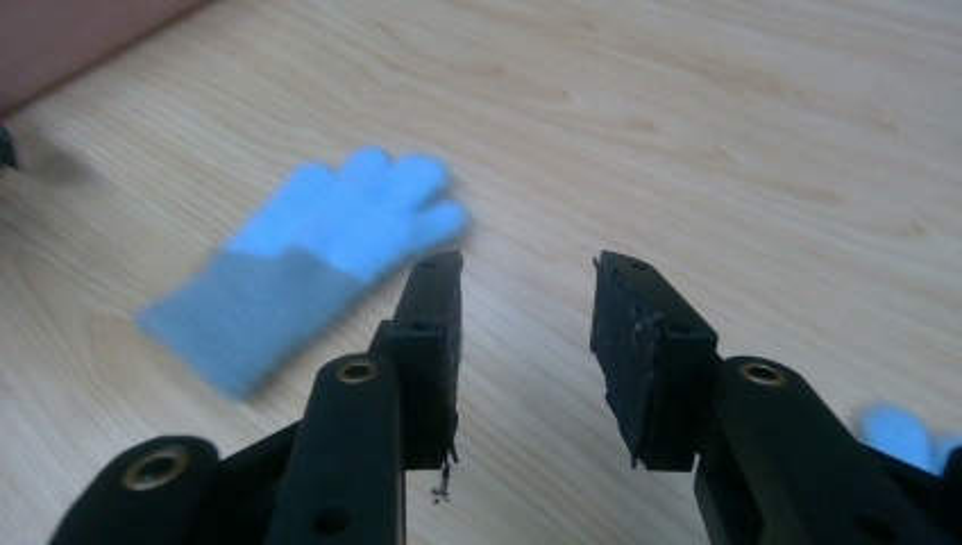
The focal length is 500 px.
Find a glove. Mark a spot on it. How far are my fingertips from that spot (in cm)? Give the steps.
Where the fingertips would meet: pixel (519, 300), depth: about 11.2 cm
Glove: pixel (307, 266), depth: about 19.2 cm
Ahead = object depth - fingertip depth = 19.2 - 11.2 = 8.0 cm
Right of the fingertips: about -7.6 cm
Down from the fingertips: about -0.9 cm
Total distance = sqrt(ahead^2 + right^2 + down^2) = sqrt(8.0^2 + (-7.6)^2 + (-0.9)^2) = 11.1 cm
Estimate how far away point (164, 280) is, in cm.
21.1
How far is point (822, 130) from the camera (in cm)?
23.7
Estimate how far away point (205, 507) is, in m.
0.05
